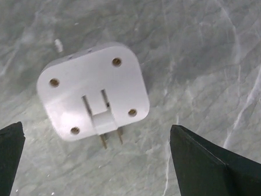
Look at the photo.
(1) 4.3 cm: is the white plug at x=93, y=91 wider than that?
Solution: yes
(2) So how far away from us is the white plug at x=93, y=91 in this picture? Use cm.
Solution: 15.8 cm
